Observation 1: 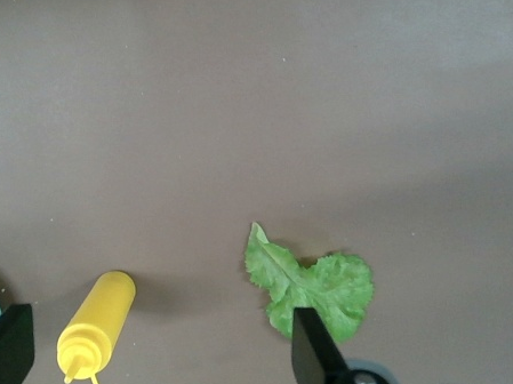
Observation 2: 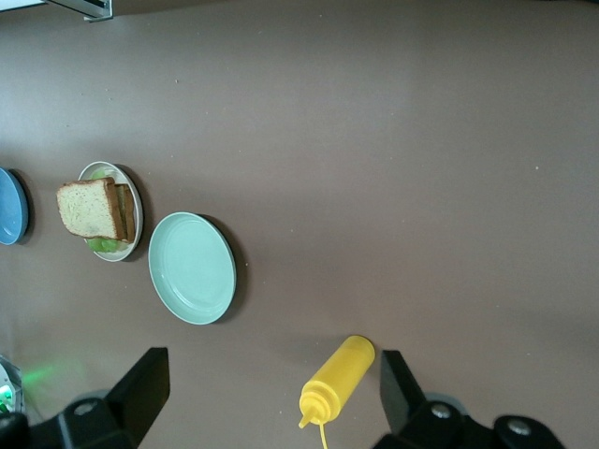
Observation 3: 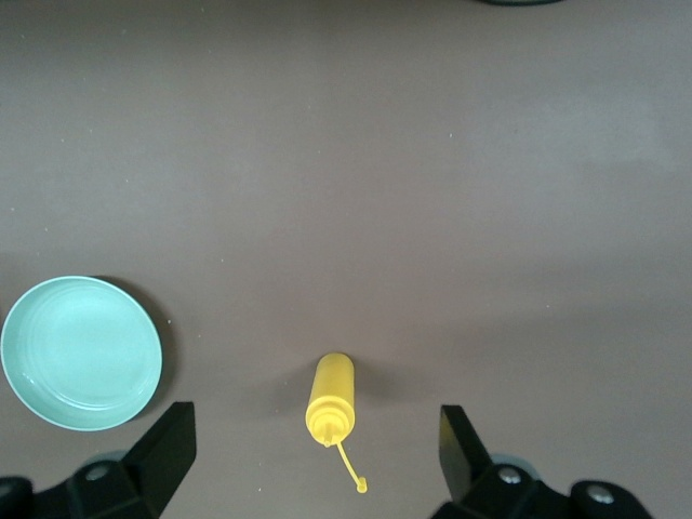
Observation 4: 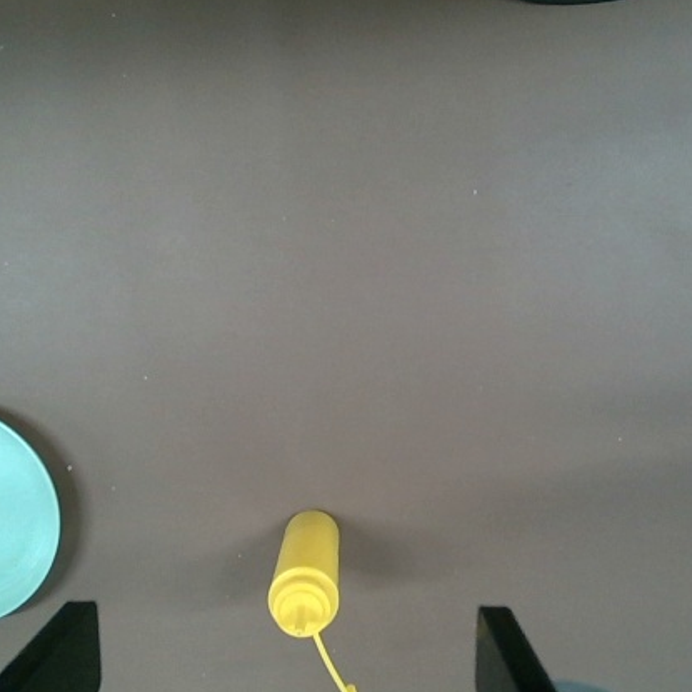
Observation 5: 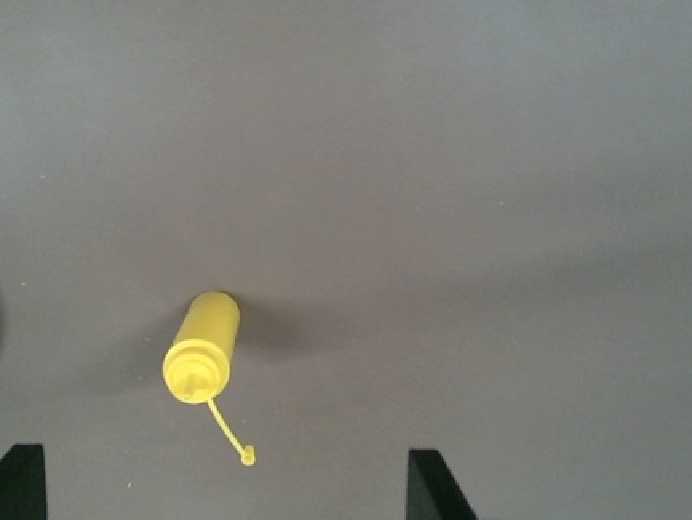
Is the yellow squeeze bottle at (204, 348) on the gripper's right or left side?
I'd say left.
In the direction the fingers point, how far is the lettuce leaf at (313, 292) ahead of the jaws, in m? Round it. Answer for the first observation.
Around 0.33 m to go.
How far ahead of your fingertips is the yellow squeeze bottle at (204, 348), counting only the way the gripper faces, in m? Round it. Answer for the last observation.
0.27 m in the pointing direction.
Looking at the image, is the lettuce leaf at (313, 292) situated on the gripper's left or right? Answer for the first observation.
Pretty sure it's right.
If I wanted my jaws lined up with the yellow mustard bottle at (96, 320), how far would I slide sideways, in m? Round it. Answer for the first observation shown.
Should be 0.08 m to the left.
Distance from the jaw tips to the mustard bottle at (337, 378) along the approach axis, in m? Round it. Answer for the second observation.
Around 0.23 m forward.
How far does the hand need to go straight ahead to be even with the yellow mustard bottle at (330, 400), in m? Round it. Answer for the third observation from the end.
0.23 m forward.
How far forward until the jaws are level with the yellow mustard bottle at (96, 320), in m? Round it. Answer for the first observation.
About 0.22 m.
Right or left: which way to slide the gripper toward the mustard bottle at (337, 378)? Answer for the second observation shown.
Hmm, right.
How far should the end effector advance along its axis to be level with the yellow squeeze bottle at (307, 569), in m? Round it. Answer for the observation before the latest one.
The yellow squeeze bottle at (307, 569): 0.26 m.
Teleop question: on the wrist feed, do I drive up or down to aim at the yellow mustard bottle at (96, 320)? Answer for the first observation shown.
The gripper should go down.
